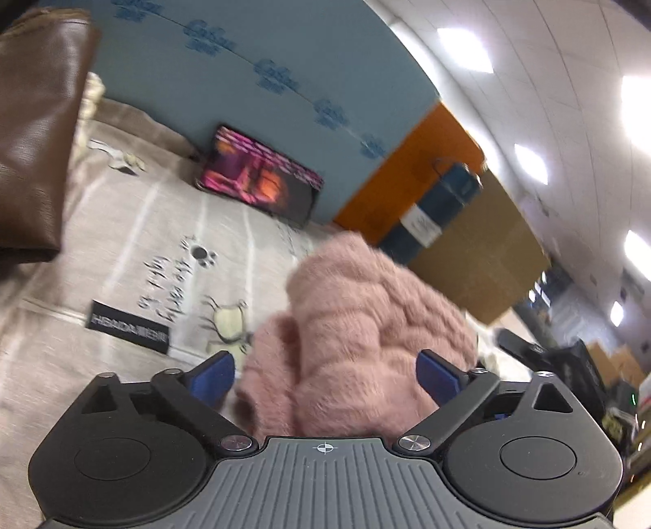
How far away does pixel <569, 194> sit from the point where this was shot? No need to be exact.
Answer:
around 328 cm
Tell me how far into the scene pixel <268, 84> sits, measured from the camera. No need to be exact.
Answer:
around 26 cm
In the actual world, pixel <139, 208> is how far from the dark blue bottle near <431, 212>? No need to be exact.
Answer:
around 41 cm
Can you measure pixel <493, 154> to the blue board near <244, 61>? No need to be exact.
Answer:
around 536 cm
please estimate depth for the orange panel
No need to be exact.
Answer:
around 47 cm
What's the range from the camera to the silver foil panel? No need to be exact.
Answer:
I don't see any silver foil panel in this image.
